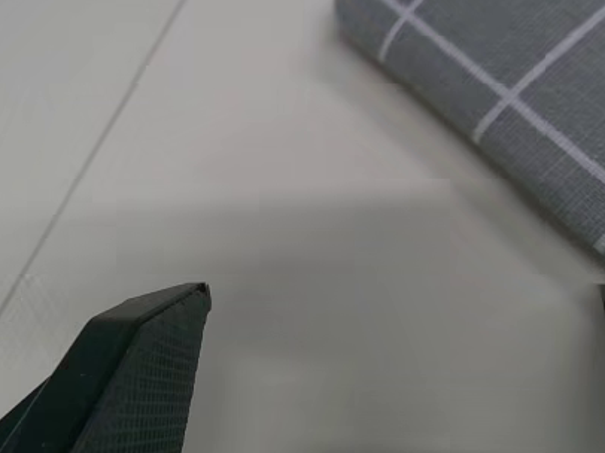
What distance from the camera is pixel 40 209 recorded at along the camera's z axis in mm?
161

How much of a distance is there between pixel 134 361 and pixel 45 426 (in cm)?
1.4

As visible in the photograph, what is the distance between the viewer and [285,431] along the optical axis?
0.102 metres

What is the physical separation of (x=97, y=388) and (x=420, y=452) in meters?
0.055

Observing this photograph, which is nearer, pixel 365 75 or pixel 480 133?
pixel 480 133

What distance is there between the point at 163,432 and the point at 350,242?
0.170 feet

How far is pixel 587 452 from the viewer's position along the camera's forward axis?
3.48 inches

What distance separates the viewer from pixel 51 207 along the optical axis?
160 millimetres

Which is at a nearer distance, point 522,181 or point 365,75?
point 522,181

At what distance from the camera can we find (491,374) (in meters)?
0.098

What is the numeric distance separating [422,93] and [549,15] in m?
0.027

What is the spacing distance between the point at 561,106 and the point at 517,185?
0.056 feet

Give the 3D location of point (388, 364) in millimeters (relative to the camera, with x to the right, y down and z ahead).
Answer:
(16, 25, 104)

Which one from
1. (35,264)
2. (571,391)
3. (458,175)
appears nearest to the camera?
(571,391)

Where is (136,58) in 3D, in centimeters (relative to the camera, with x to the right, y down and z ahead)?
(-4.7, -4.8, 17.5)

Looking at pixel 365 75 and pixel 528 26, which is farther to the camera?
pixel 365 75

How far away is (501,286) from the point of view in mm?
103

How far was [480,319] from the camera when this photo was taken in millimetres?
102

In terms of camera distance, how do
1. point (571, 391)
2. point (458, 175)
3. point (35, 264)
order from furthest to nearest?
point (35, 264)
point (458, 175)
point (571, 391)

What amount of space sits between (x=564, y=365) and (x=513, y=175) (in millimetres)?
34

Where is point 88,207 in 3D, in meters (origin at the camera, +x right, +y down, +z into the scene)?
(-0.054, -0.005, 0.154)

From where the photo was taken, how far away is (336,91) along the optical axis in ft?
0.439

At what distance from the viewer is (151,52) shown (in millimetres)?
173
